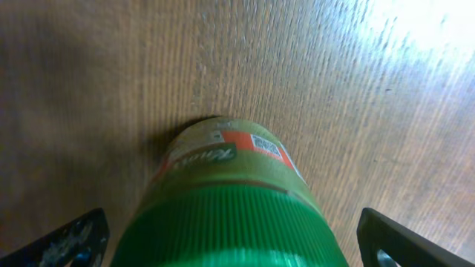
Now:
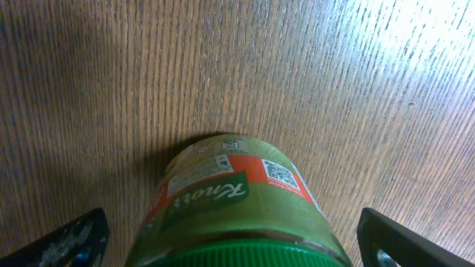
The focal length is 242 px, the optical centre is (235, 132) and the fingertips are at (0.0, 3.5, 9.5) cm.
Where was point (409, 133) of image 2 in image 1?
[387, 117]
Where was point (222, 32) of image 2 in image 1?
[216, 25]
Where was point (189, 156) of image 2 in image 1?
[187, 135]
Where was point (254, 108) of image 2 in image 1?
[246, 94]
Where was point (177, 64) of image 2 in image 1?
[177, 55]
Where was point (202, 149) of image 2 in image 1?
[198, 128]
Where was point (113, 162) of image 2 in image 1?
[120, 144]
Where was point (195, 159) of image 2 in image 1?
[192, 136]
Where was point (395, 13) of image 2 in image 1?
[369, 7]
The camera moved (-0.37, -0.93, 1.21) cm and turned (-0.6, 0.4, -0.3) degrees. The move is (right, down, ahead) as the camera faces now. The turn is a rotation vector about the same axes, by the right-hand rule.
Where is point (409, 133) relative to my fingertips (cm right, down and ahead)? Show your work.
Match in image 1: (387, 117)
Lens distortion: small
Corrected for the turn = (387, 117) rotated by (0.6, -0.4, 0.3) degrees = (385, 115)
Disparity in x = 385 - 409 = -24 px
Pixels from centre = 385 - 235 = 150 px
Depth = (focal length · move right - pixels from centre · move ahead) / disparity = (242 · (-0.37) - 150 · 1.21) / (-24) = (-89.54 - 181.5) / (-24) = -271.04 / (-24) = 11.3 cm
Right of the camera = (x - centre x) · depth / focal length = (409 - 235) · 11.3 / 242 = 8.1 cm
Down from the camera = (y - centre y) · depth / focal length = (133 - 132) · 11.3 / 242 = 0.0 cm
From the fingertips = (right, down, depth) - fingertips = (8.1, 0.0, 11.3) - (0.0, 3.5, 9.5) = (8.1, -3.5, 1.8) cm
Between the fingers? no
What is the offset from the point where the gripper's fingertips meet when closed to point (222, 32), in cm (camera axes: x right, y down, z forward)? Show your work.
Match in image 1: (216, 25)
Lens distortion: small
Corrected for the turn = (216, 25) rotated by (0.6, -0.4, 0.3) degrees = (215, 22)
Disparity in y = 22 - 32 = -10 px
Pixels from centre = 22 - 132 = -110 px
Depth = (focal length · move down - pixels from centre · move ahead) / disparity = (242 · (-0.93) - (-110) · 1.21) / (-10) = (-225.06 - (-133.1)) / (-10) = -91.96 / (-10) = 9.2 cm
Right of the camera = (x - centre x) · depth / focal length = (222 - 235) · 9.2 / 242 = -0.5 cm
Down from the camera = (y - centre y) · depth / focal length = (32 - 132) · 9.2 / 242 = -3.8 cm
From the fingertips = (right, down, depth) - fingertips = (-0.5, -3.8, 9.2) - (0.0, 3.5, 9.5) = (-0.5, -7.3, -0.3) cm
Between the fingers? no
